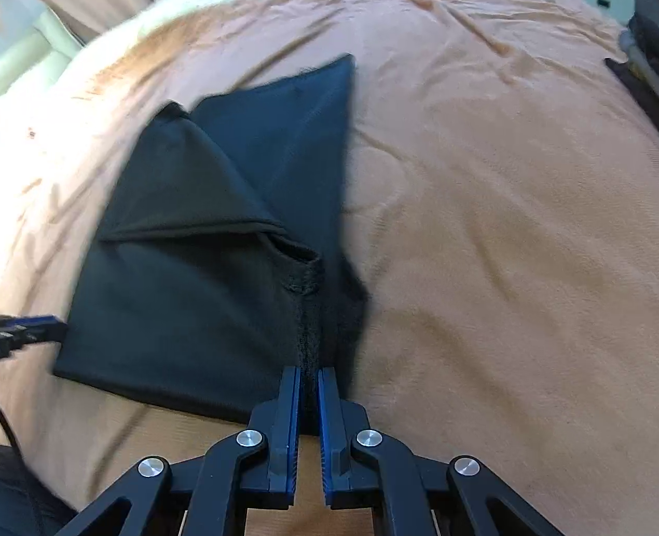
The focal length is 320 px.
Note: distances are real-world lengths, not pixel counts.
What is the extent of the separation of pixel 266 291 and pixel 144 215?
0.174 m

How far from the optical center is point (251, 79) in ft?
1.225

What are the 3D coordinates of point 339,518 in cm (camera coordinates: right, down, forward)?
(0.8, 12.8, 13.0)

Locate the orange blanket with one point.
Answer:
(521, 257)

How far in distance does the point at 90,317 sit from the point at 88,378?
6.8cm

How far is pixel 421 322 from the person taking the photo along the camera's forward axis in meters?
0.168

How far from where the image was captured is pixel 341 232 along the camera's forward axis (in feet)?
0.679

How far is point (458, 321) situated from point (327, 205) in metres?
0.114

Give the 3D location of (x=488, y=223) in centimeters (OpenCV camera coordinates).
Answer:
(9.7, -2.8, 17.8)

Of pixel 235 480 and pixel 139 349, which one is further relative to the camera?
pixel 139 349

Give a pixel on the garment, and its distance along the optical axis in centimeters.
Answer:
[187,297], 22.2 centimeters

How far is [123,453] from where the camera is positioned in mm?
185

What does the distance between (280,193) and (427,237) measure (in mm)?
110

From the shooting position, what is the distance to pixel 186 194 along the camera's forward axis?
26.2cm

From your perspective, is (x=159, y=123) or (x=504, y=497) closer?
(x=504, y=497)

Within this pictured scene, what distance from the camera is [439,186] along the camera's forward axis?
20.1 cm

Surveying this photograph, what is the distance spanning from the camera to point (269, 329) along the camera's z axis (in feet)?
0.616

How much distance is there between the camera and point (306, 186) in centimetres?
22.9

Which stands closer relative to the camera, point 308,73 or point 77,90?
point 308,73
